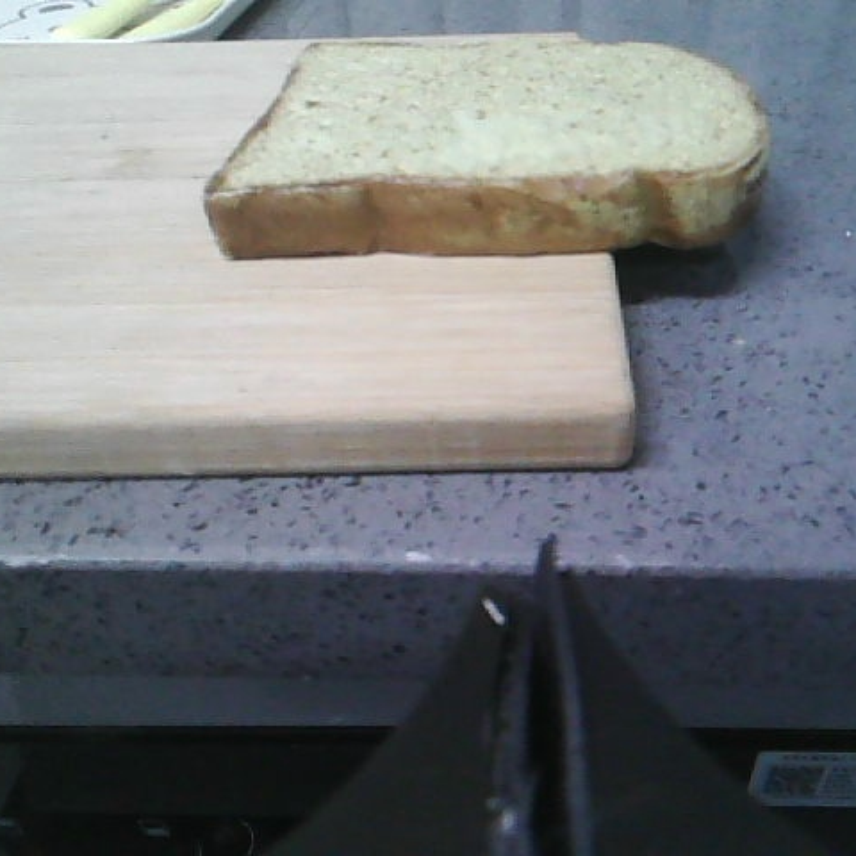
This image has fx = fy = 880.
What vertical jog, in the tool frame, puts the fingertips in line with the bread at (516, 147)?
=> 5 centimeters up
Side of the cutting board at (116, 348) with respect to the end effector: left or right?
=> left
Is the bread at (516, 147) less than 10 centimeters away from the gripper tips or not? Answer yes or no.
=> no
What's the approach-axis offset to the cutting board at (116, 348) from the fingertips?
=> 9 centimeters
